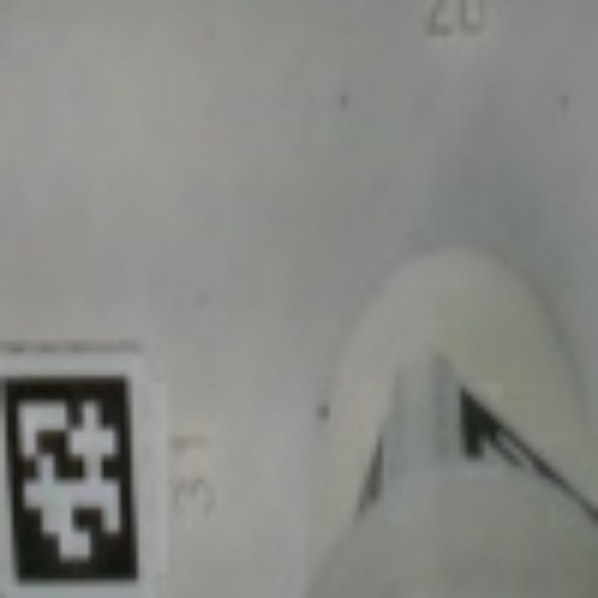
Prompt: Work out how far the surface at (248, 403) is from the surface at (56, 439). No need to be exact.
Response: 3 centimetres

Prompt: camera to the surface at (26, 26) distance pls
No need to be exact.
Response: 15 centimetres

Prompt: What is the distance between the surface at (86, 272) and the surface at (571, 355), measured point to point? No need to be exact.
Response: 8 centimetres

